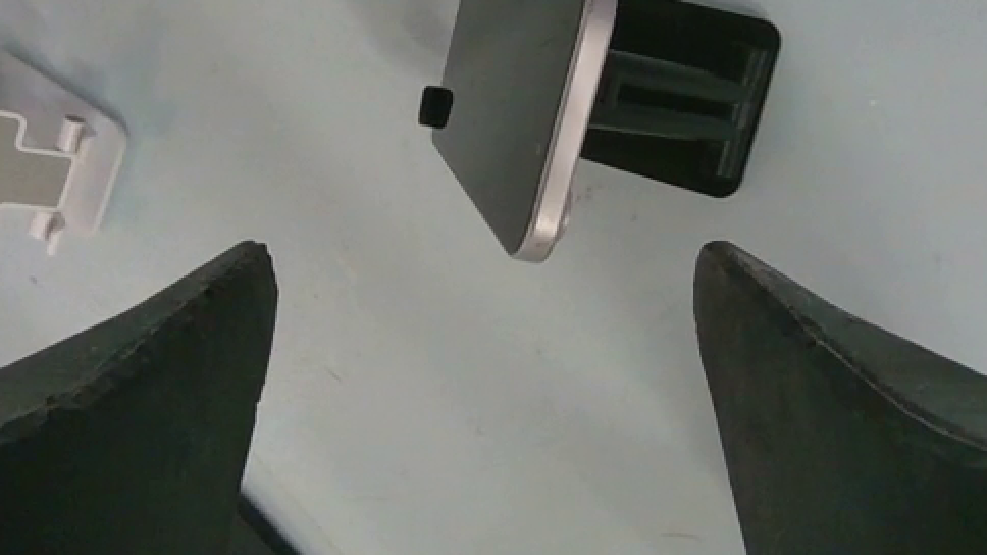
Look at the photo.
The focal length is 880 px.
To end up at the silver-edged phone near (x=525, y=101), should the small black phone stand near (x=684, y=92) be nudged left or right? left
Would a 20 centimeters forward shift leave the gripper's fingertips beyond the silver-edged phone near (x=525, y=101)? Return a boolean. true
